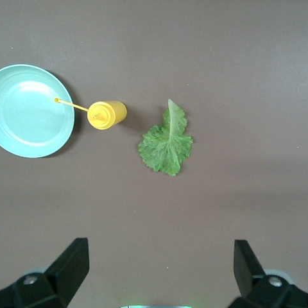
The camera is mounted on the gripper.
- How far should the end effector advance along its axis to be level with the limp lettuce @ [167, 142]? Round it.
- approximately 41cm
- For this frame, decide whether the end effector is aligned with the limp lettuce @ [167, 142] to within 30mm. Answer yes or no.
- no
